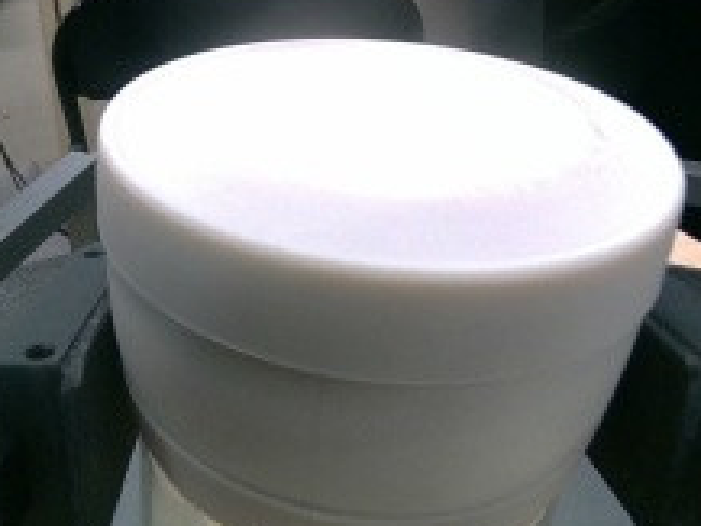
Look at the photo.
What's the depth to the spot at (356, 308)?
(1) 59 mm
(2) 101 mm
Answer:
(1) 59 mm
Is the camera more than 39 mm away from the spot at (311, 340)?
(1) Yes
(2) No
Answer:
(1) Yes
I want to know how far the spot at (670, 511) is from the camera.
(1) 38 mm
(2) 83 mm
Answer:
(2) 83 mm
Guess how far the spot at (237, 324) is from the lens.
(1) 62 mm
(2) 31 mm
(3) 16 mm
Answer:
(1) 62 mm
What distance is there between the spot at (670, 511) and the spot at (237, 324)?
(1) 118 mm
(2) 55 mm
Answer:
(2) 55 mm
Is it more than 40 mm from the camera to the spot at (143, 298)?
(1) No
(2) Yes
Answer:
(2) Yes
